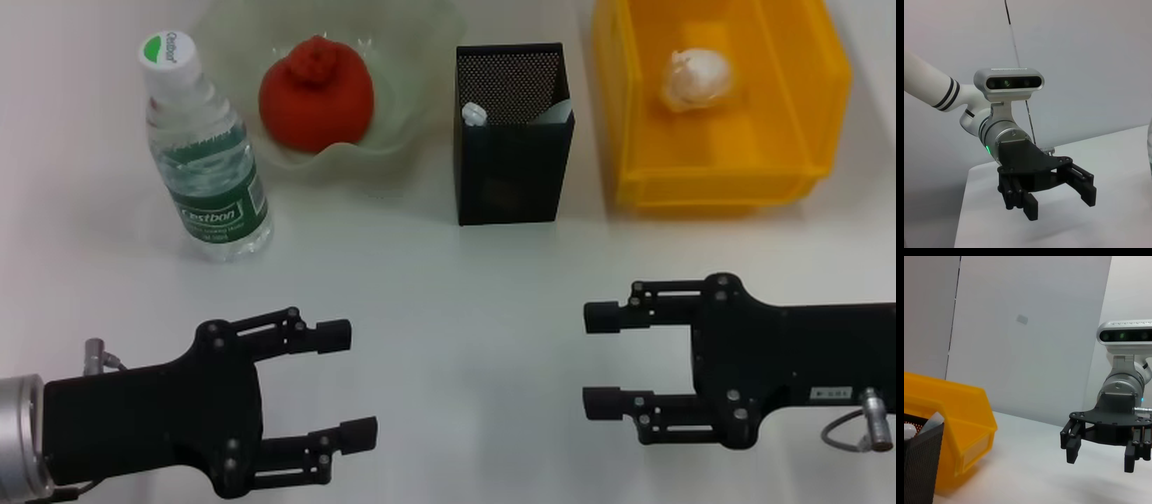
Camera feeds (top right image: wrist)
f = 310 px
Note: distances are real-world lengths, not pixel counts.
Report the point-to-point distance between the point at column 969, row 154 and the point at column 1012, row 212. 34.6cm
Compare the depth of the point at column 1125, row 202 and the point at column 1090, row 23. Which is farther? the point at column 1090, row 23
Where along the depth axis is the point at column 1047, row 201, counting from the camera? 55.5cm
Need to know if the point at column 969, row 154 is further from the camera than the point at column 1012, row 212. yes
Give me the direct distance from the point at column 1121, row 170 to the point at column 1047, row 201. 17.1cm
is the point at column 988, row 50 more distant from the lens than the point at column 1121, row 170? yes
